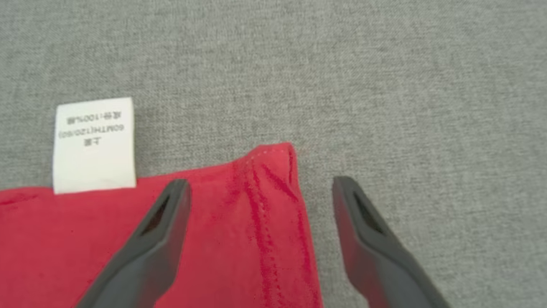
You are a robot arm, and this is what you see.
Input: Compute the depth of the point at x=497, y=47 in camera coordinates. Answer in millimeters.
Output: About 161 mm
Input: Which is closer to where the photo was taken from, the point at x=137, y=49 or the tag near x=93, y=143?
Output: The tag near x=93, y=143
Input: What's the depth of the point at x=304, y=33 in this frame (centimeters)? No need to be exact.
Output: About 16 cm
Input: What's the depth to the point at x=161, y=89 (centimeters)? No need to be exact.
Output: About 14 cm
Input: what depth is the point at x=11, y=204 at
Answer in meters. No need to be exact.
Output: About 0.11 m
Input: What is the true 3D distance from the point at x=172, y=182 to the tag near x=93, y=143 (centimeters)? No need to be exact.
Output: About 4 cm
